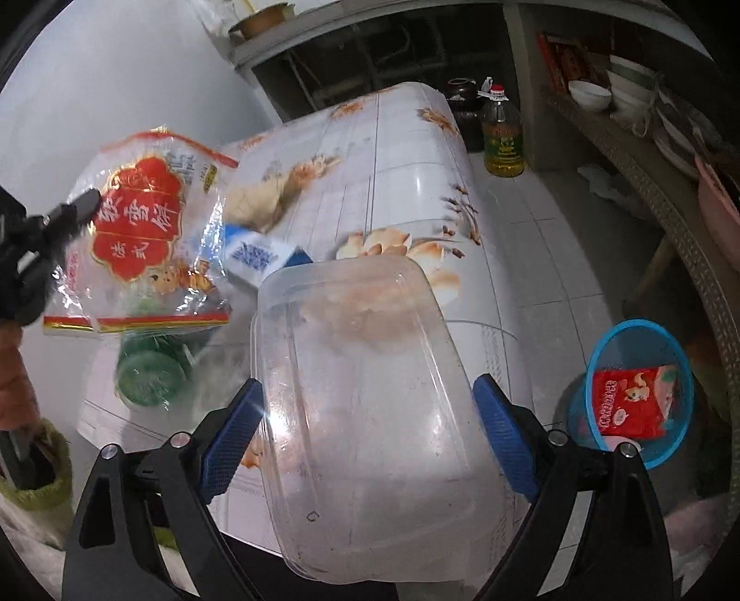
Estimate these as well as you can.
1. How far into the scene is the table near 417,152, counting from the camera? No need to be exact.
Roughly 30 centimeters.
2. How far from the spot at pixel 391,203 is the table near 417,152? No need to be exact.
Approximately 10 centimeters.
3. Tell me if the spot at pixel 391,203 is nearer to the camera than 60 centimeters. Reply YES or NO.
YES.
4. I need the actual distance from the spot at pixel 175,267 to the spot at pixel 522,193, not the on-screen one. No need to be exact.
roughly 103 centimeters
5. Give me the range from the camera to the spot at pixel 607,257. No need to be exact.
Depth: 60 centimeters.
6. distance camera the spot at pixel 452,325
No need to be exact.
Close to 17 centimeters.
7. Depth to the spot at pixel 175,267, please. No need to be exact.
That's 14 centimeters.
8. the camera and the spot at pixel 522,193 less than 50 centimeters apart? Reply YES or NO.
NO.
